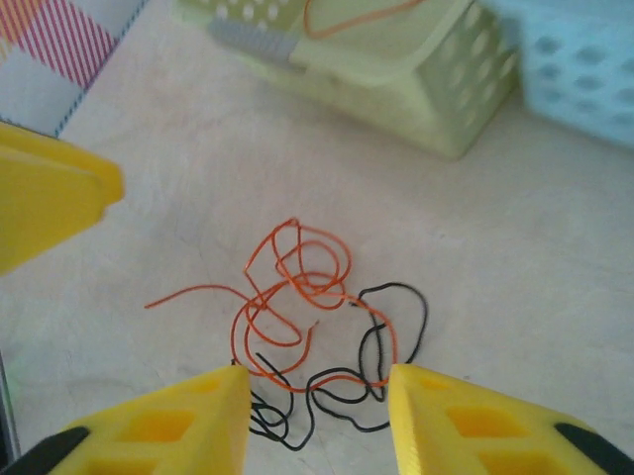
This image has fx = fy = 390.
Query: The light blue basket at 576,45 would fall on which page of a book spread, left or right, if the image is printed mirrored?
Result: Left.
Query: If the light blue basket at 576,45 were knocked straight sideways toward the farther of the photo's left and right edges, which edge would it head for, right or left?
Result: Left.
